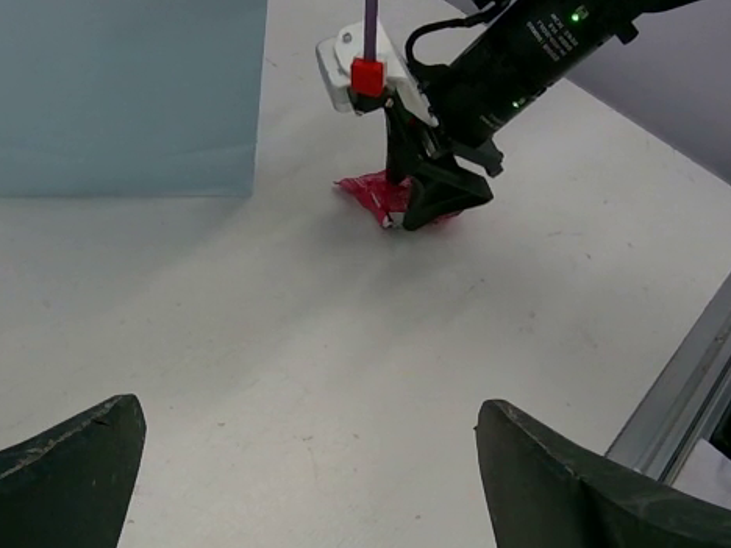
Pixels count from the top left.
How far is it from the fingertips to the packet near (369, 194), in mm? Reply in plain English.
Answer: I estimate 391 mm.
